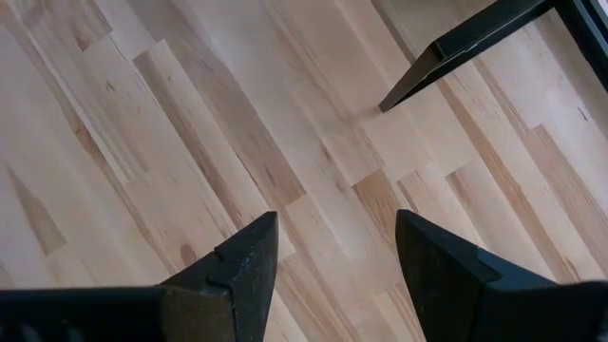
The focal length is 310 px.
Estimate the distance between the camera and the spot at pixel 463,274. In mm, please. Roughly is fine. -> 67 mm
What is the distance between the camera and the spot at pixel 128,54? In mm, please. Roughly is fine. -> 343 mm
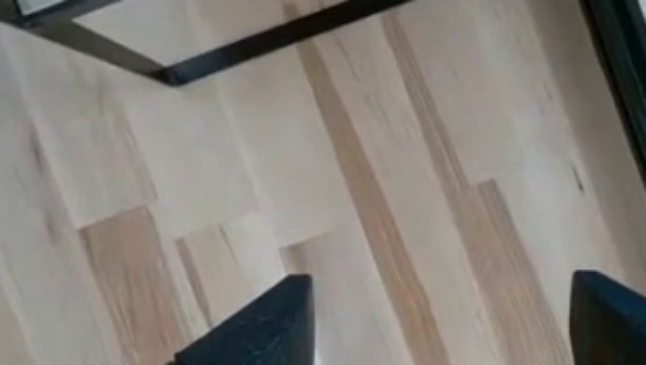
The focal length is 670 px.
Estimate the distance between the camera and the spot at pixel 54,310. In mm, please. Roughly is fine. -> 346 mm
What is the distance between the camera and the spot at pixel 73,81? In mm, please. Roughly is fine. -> 342 mm
